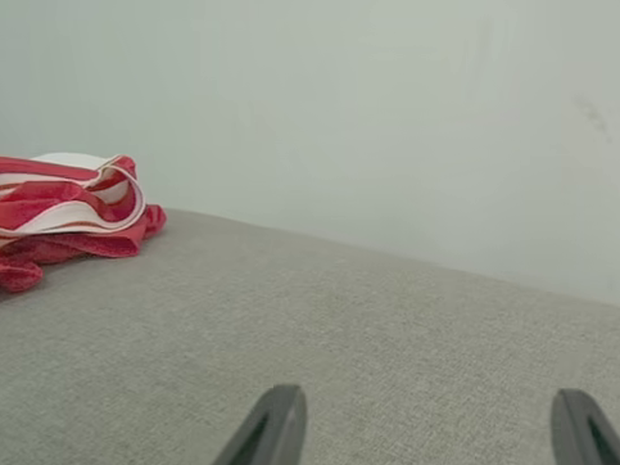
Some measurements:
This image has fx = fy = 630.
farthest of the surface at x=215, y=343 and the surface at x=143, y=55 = surface at x=143, y=55
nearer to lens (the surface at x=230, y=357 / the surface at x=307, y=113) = surface at x=230, y=357
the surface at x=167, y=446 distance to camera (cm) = 26.0
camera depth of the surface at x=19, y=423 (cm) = 28.9
